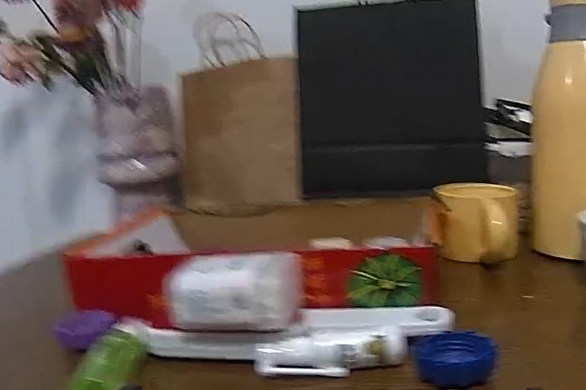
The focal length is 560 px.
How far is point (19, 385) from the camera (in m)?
0.366
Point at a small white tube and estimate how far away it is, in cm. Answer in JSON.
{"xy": [334, 353], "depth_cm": 36.6}
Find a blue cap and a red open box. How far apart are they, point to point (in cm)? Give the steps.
Blue cap: pixel (454, 358), depth ≈ 34.0 cm
Red open box: pixel (110, 279), depth ≈ 45.4 cm
Offset in the image plane ≈ 27.3 cm
Depth offset = 45.4 - 34.0 = 11.4 cm
Total distance = √(offset in the image plane² + depth offset²) = √(27.3² + 11.4²) = 29.6 cm
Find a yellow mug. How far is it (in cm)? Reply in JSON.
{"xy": [477, 220], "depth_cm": 59.0}
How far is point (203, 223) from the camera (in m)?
0.672
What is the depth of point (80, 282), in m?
0.461
